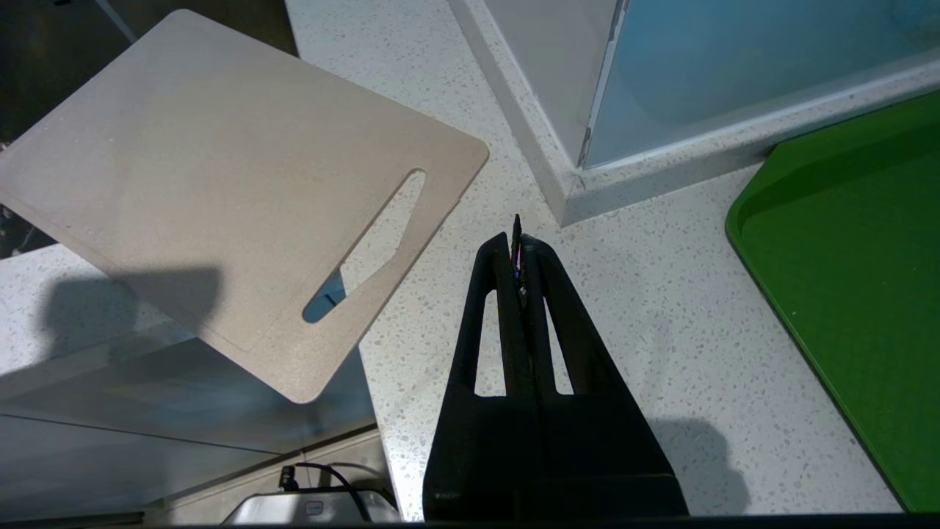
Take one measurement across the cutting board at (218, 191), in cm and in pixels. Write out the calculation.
Real size: about 24.5 cm
Edges: (146, 299), (306, 64)
Size in the image = sqrt((306 - 146)^2 + (299 - 64)^2) = 284 px
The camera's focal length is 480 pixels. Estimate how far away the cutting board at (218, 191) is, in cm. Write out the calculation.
Distance from the camera = focal length * real size / size in the image = 480 * 24.5 / 284 = 41.4 cm
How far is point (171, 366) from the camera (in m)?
0.424
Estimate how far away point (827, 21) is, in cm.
25.0
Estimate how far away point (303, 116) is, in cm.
40.9
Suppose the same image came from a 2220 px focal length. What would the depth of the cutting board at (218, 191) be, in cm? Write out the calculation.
Distance from the camera = focal length * real size / size in the image = 2220 * 24.5 / 284 = 191.5 cm
